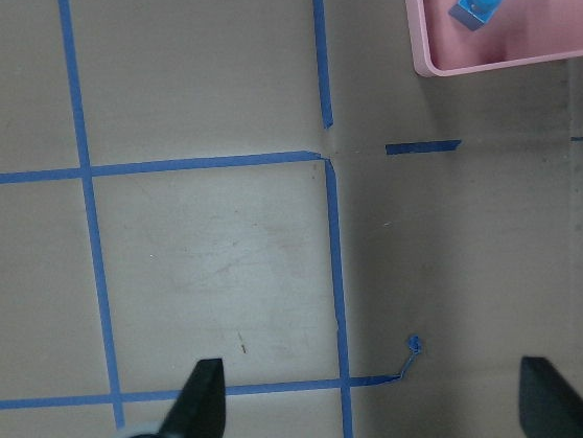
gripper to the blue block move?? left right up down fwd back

10.3cm to the right / 18.4cm up / 26.3cm forward

